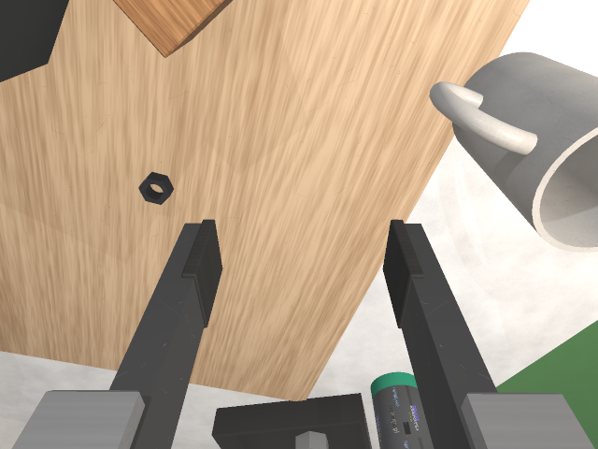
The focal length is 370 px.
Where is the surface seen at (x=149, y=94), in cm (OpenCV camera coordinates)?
(-9.4, -8.1, 23.5)

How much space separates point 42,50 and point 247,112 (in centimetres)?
11.7

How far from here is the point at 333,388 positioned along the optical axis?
42.2 cm

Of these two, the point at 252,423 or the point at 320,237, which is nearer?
the point at 320,237

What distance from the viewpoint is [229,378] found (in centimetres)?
40.9

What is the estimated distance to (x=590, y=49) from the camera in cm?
21.9

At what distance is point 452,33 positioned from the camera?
213 millimetres

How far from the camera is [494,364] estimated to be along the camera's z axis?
1.290ft

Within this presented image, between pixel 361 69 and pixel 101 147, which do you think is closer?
pixel 361 69

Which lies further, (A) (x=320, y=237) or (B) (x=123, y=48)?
(A) (x=320, y=237)

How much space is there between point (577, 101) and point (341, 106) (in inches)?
4.88

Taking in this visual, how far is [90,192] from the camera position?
27.6 cm

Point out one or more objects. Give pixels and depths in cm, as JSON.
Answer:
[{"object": "mug", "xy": [551, 137], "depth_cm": 15.2}, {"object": "nut", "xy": [155, 195], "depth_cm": 27.1}]

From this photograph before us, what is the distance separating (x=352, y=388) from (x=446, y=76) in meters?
0.338

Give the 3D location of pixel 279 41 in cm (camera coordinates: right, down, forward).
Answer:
(-1.1, -10.6, 21.7)

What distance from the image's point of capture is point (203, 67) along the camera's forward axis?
0.739ft

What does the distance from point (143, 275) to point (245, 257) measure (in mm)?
92

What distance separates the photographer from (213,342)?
0.374 metres
